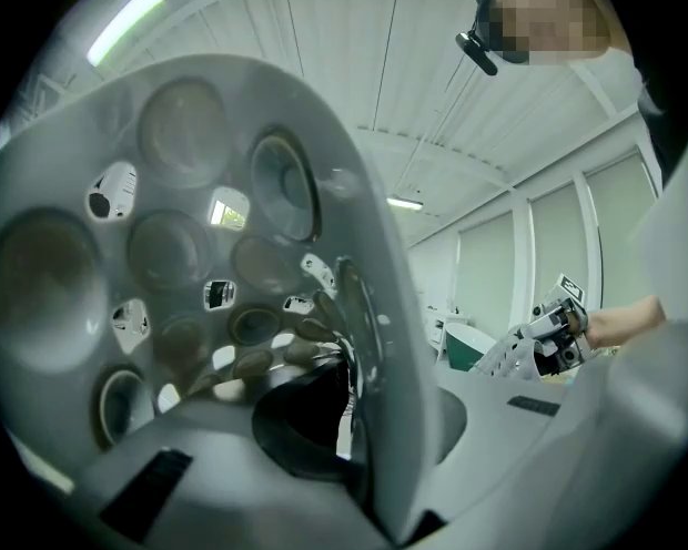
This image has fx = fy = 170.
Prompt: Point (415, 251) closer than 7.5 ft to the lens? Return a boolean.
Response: false

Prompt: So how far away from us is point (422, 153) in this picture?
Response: 5.5 ft

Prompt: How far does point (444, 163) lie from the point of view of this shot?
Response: 5.4 ft

